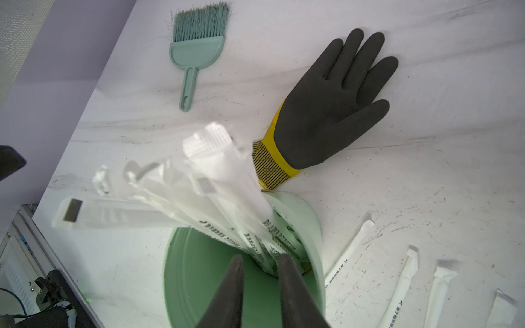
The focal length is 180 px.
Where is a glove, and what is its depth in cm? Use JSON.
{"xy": [327, 113], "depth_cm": 24.3}
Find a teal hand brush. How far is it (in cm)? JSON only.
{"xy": [199, 25], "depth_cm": 35.0}
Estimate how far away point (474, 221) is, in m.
0.196
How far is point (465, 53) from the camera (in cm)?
22.0
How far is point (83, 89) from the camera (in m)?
0.438
